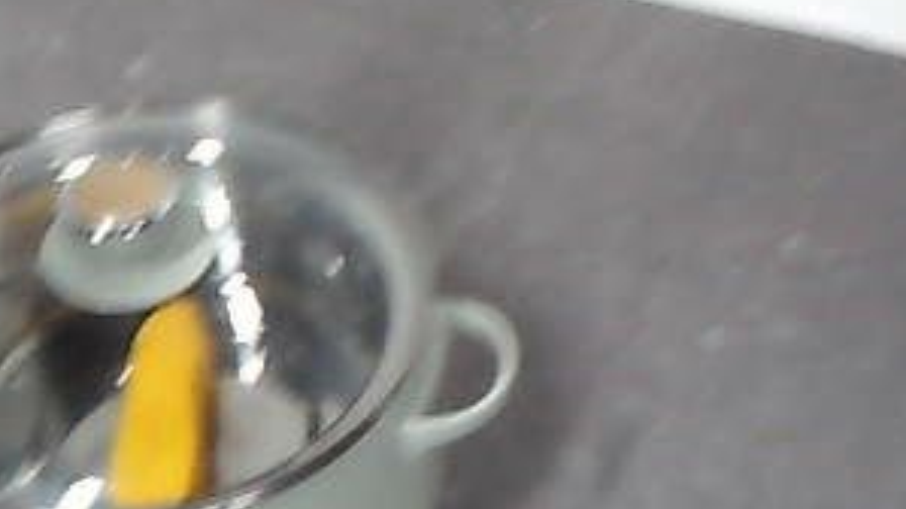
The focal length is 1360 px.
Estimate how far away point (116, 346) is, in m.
0.66
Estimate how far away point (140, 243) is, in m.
0.51
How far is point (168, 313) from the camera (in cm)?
61.9
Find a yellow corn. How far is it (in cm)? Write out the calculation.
Position in the image: (165, 401)
Edge pixels: (119, 403), (216, 408)
Size in pixels = sqrt((216 - 119)**2 + (408 - 403)**2) = 97 px
Real size ~ 4.2 cm
Depth = focal length * real size / size in pixels = 1360 * 4.2 / 97 = 58.9 cm
